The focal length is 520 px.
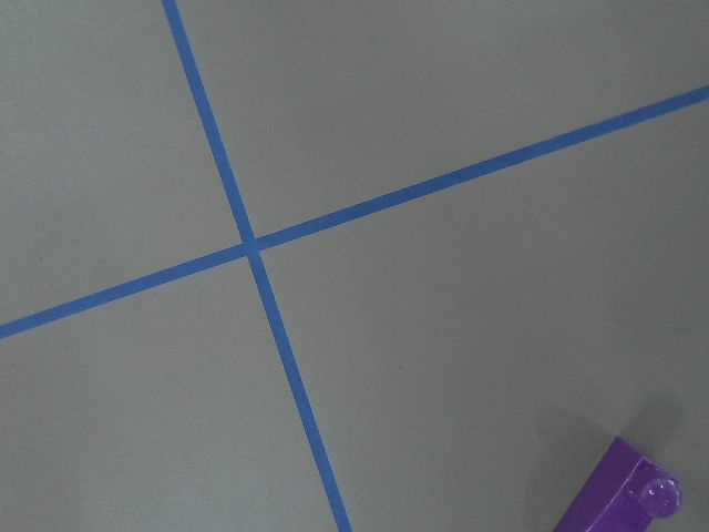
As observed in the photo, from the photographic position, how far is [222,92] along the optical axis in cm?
38.3

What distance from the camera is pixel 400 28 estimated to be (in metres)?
0.375

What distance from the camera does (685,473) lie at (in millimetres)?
376

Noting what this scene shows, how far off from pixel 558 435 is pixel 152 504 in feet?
1.027

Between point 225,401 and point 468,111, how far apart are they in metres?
0.281

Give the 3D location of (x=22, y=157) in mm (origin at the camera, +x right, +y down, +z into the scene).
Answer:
(-254, -85, 393)

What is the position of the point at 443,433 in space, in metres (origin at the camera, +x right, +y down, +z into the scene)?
(0.066, 0.123, 0.384)

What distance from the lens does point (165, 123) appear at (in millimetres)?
386

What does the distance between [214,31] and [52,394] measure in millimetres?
303

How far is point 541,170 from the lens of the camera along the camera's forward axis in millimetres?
373

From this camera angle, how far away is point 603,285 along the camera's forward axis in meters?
0.374

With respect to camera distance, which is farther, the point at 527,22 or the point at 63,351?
the point at 63,351

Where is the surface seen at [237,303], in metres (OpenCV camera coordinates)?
(-0.088, 0.026, 0.388)

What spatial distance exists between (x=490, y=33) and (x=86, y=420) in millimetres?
420

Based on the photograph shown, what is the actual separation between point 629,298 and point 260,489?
30.8 centimetres

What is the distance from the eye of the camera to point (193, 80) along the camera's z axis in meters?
0.384

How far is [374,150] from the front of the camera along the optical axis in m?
0.379

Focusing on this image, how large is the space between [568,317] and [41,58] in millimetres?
440

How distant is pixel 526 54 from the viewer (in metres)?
0.371

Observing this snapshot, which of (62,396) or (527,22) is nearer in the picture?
(527,22)

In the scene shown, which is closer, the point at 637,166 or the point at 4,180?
the point at 637,166
